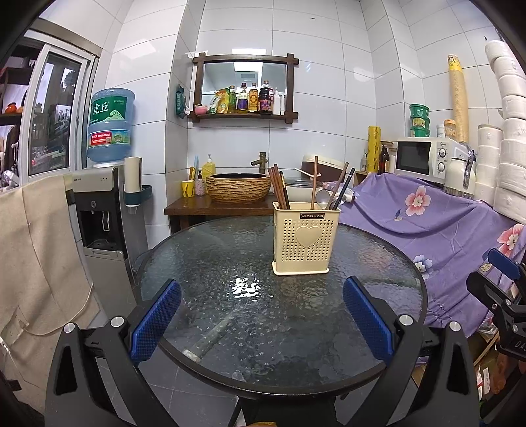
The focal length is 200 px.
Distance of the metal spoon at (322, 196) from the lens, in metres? about 0.45 m
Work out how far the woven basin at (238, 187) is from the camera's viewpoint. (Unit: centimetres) about 101 cm
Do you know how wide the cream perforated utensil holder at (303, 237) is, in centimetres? about 13 cm
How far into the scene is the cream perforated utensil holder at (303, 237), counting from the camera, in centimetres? about 42 cm
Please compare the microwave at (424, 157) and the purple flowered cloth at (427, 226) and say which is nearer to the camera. the purple flowered cloth
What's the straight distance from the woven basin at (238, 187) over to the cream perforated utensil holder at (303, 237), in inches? about 26 in
